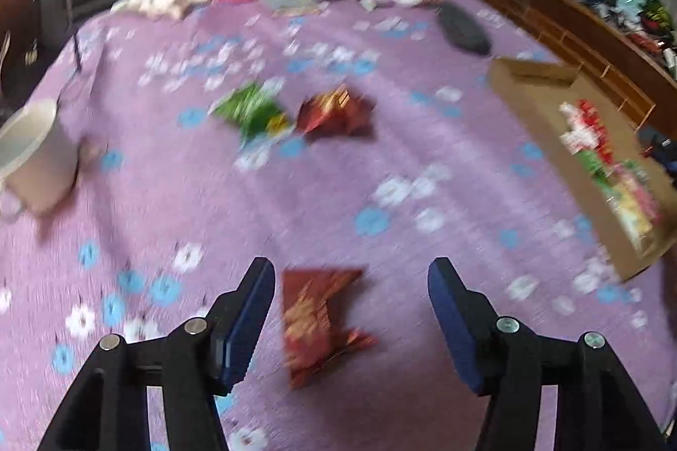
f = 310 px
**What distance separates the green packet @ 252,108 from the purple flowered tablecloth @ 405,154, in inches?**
5.2 inches

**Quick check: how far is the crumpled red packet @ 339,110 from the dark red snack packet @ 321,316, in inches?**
6.2 inches

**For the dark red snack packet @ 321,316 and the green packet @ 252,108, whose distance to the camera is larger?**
the green packet

